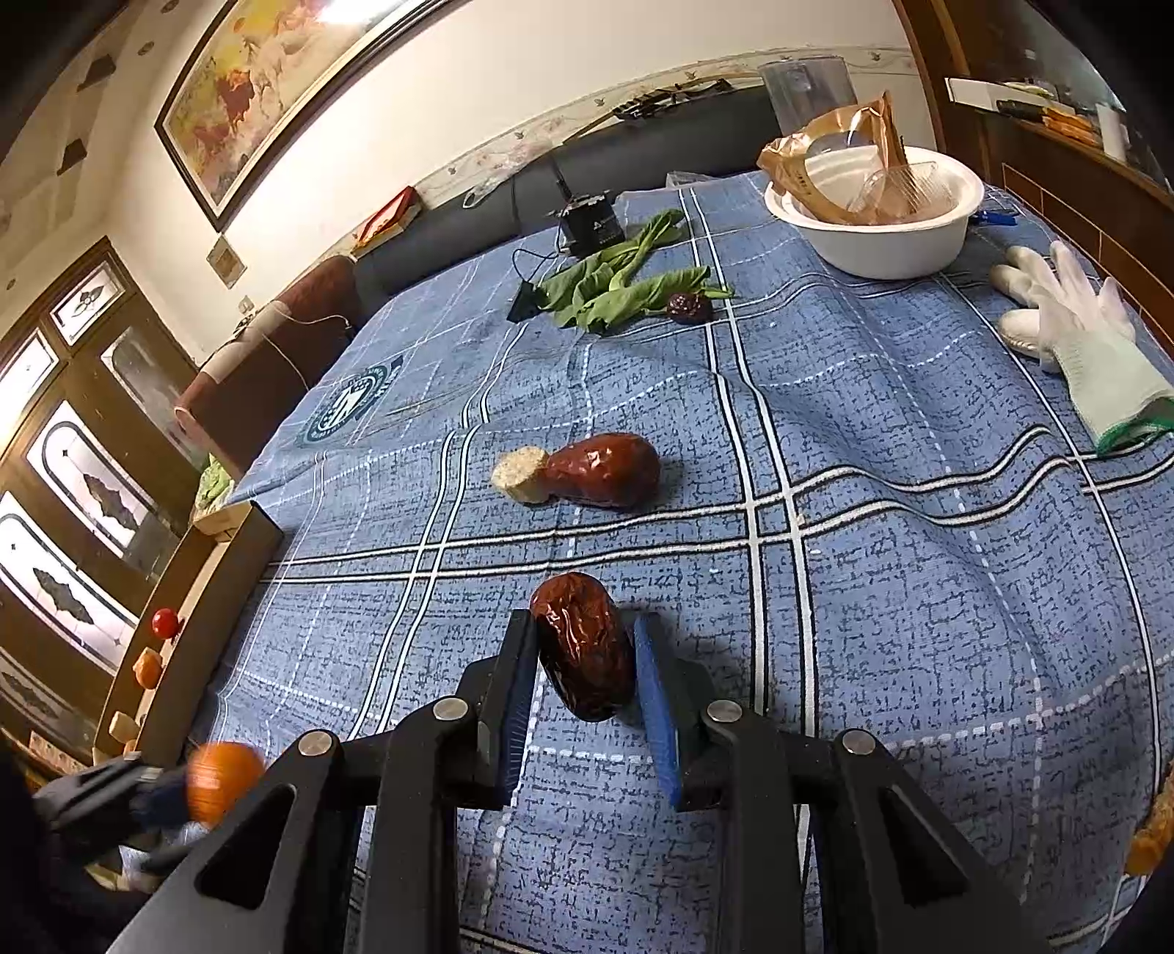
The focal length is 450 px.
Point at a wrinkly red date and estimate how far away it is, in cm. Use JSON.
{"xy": [582, 645], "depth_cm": 11.5}
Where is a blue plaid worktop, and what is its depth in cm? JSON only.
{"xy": [916, 586], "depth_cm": 10.3}
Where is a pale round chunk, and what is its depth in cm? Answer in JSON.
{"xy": [521, 475], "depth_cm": 19.3}
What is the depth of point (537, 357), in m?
0.279
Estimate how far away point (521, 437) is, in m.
0.231
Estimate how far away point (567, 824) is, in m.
0.108
